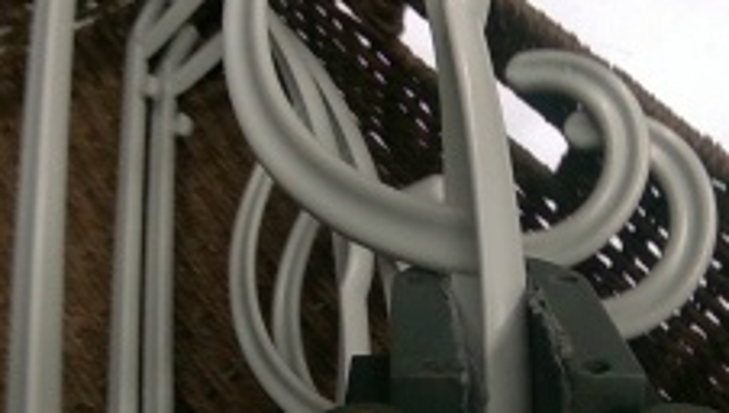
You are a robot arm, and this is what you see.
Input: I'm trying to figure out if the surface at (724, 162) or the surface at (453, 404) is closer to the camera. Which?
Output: The surface at (453, 404).
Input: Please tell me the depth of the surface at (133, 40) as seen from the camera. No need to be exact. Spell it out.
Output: Thirteen inches.
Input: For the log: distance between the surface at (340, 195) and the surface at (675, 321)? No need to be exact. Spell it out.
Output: Seven inches.
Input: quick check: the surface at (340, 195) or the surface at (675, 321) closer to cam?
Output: The surface at (340, 195).
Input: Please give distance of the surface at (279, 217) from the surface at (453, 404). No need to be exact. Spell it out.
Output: Nine inches.
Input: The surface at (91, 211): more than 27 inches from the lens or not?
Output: No.
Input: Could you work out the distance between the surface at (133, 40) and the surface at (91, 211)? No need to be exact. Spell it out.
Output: Three inches.
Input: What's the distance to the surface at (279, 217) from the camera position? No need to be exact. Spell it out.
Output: Twelve inches.
